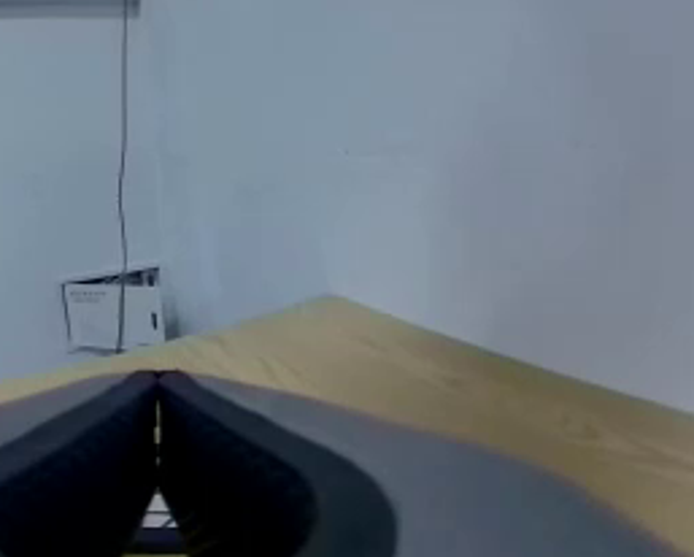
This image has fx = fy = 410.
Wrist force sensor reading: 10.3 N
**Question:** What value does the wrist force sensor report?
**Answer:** The wrist force sensor reports 10.3 N.

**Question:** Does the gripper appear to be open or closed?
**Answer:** The gripper appears to be closed or very nearly closed, as the tips of its dark fingers meet.

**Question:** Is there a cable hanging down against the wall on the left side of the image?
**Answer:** Yes, a thin dark cable hangs there.

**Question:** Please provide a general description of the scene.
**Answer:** The view shows a light wood-coloured surface with a corner pointing towards plain, pale bluish walls. A thin dark cord hangs on the left in front of a white, box-like object with dark markings. Dark gripper fingers and a smooth grey shape occupy the lower part of the image.

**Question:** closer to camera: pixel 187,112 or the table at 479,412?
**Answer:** table at 479,412

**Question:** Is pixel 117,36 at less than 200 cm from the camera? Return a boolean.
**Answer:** True

